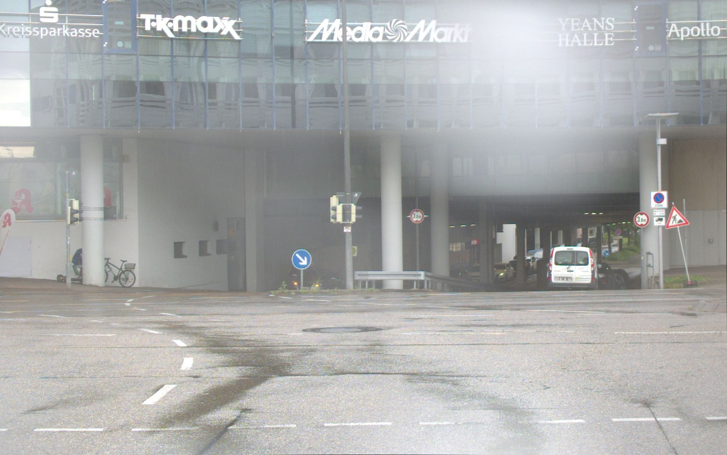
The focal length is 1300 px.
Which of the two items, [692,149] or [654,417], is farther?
[692,149]

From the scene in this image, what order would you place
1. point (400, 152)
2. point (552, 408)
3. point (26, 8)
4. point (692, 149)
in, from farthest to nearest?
point (692, 149), point (400, 152), point (26, 8), point (552, 408)

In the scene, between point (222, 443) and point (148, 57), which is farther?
point (148, 57)

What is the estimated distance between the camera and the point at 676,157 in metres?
54.5

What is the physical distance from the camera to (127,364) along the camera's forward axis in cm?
1467

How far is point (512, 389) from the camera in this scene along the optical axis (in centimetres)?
1179

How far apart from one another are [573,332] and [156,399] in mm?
8565

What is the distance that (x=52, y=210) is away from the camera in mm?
48688

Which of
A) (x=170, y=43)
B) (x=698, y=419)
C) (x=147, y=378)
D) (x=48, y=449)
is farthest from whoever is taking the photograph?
(x=170, y=43)

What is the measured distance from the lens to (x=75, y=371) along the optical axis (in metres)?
13.9

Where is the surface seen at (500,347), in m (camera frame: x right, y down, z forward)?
(1.78, 1.58, 16.59)

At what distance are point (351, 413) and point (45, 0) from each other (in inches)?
1429

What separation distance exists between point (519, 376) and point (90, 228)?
38076 mm

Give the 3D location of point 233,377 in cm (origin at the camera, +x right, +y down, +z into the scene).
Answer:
(-131, 157, 1327)

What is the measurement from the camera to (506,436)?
9.13m

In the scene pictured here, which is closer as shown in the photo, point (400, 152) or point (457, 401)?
point (457, 401)

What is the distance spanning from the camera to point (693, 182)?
180 ft

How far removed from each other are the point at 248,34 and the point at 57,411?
35.7m

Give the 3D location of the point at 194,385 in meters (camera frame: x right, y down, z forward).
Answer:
(-1.62, 1.58, 12.67)

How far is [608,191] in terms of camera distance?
184 feet

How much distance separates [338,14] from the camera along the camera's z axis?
46.6 m

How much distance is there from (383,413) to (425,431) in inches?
40.8

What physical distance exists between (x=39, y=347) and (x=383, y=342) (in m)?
4.60
